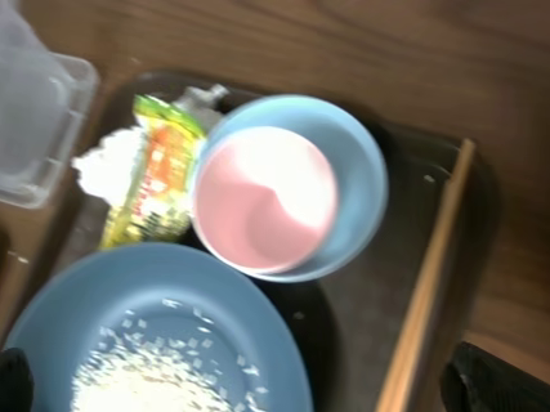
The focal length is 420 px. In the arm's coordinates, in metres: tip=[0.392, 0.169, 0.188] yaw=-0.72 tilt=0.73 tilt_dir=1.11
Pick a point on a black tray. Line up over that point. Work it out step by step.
Black tray: at (344, 309)
Going straight down, the gripper lands at: (290, 361)
Gap right in the picture ≈ 0.032 m
Gap up in the picture ≈ 0.032 m
Picture right, in the arm's axes = (cos(yaw), sin(yaw)) = (cos(-0.72), sin(-0.72)) = (0.752, -0.659)
Picture up, in the arm's axes = (-sin(yaw), cos(yaw)) = (0.659, 0.752)
Move = gap right * picture right + gap up * picture up = 0.032 * (0.752, -0.659) + 0.032 * (0.659, 0.752) = (0.045, 0.003) m
Target = tip + move = (0.392, 0.169) + (0.045, 0.003) = (0.437, 0.172) m
Length of the move = sqrt(0.045^2 + 0.003^2) = 0.045 m
Lined up before moving (within 0.02 m)? 0.045 >= 0.02, so no
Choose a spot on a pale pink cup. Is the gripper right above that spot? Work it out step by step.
Pale pink cup: at (264, 186)
Going straight down, the gripper lands at: (290, 361)
Gap right in the picture ≈ -0.009 m
Gap up in the picture ≈ 0.092 m
Picture right, in the arm's axes = (cos(yaw), sin(yaw)) = (cos(-0.72), sin(-0.72)) = (0.752, -0.659)
Picture up, in the arm's axes = (-sin(yaw), cos(yaw)) = (0.659, 0.752)
Move = gap right * picture right + gap up * picture up = -0.009 * (0.752, -0.659) + 0.092 * (0.659, 0.752) = (0.054, 0.075) m
Target = tip + move = (0.392, 0.169) + (0.054, 0.075) = (0.446, 0.244) m
Length of the move = sqrt(0.054^2 + 0.075^2) = 0.092 m
Lined up (within 0.02 m)? 0.092 >= 0.02, so no
